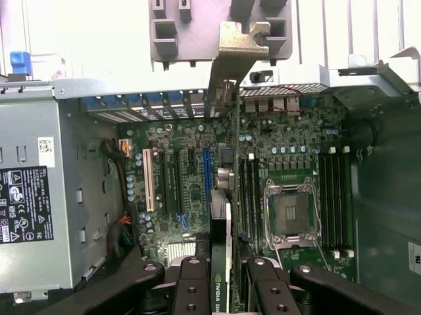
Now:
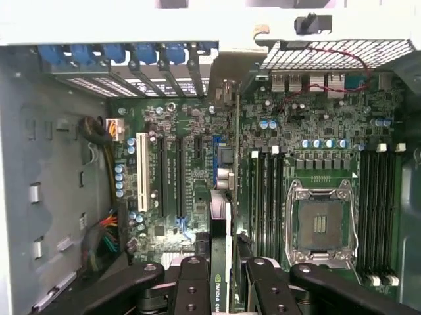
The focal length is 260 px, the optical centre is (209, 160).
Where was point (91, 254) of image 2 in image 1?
[114, 243]
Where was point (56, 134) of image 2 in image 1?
[88, 154]
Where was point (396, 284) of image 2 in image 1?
[352, 255]
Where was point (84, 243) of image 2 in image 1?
[108, 236]
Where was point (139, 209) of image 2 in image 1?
[148, 209]
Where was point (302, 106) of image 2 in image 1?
[269, 122]
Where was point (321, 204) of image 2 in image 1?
[291, 197]
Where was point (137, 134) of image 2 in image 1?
[143, 150]
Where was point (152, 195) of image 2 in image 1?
[157, 198]
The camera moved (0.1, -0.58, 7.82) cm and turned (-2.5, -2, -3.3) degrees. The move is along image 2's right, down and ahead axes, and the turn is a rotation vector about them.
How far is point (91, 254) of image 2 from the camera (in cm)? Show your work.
Match in image 1: (114, 243)
Lens distortion: small
With the camera's turn undone = (114, 243) rotated by (2.5, 2, 3.3) degrees = (121, 225)
Parallax in x = 121 - 91 = 30 px
Pixels from centre = 121 - 209 = -88 px
Depth = (focal length · move right - pixels from centre · move ahead) / parallax = (260 · 0.1 - (-88) · 7.82) / 30 = (26 - (-688.16)) / 30 = 714.16 / 30 = 23.8 cm
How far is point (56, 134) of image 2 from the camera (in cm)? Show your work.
Match in image 1: (88, 154)
Lens distortion: small
With the camera's turn undone = (88, 154) rotated by (2.5, 2, 3.3) degrees = (99, 136)
Parallax in x = 99 - 56 = 43 px
Pixels from centre = 99 - 209 = -110 px
Depth = (focal length · move right - pixels from centre · move ahead) / parallax = (260 · 0.1 - (-110) · 7.82) / 43 = (26 - (-860.2)) / 43 = 886.2 / 43 = 20.6 cm
